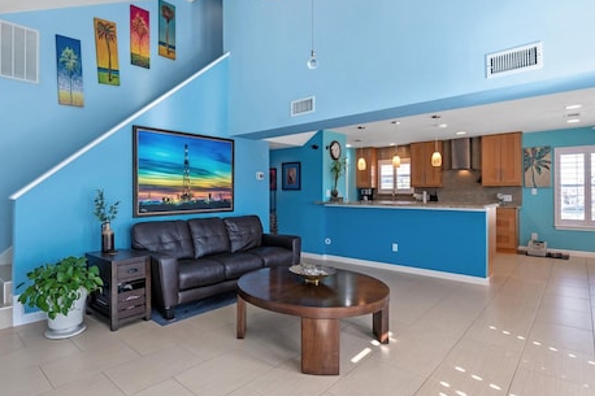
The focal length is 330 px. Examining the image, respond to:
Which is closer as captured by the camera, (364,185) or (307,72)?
(307,72)

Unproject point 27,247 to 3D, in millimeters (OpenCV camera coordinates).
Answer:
(-2600, 476, 2918)

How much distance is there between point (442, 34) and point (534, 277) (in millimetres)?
4057

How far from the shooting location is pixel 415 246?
217 inches

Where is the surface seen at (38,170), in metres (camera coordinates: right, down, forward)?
(-3.31, -0.35, 3.85)

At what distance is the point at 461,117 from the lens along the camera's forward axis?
572 centimetres

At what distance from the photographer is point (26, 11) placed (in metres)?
3.67

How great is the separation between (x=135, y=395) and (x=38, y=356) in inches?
41.5

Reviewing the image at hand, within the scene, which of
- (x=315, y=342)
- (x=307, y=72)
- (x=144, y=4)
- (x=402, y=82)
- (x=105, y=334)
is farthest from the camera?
(x=144, y=4)

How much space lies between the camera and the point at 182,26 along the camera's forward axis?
17.9 feet

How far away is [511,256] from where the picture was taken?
7174mm

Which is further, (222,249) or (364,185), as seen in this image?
(364,185)

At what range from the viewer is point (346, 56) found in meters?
3.75

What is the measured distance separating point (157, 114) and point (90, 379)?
296cm

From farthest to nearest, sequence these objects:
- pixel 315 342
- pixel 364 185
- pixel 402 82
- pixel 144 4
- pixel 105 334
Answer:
1. pixel 364 185
2. pixel 144 4
3. pixel 402 82
4. pixel 105 334
5. pixel 315 342

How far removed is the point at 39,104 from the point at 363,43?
3.99 metres

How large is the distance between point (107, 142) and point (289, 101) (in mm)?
2227

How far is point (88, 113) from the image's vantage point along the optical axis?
4295mm

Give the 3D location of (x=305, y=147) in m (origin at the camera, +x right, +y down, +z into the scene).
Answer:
(0.12, -1.00, 6.61)

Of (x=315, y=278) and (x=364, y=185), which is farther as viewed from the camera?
(x=364, y=185)

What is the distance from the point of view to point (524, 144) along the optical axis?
7.70 m

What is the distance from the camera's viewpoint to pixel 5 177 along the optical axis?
3605 millimetres

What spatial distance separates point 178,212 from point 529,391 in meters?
3.70
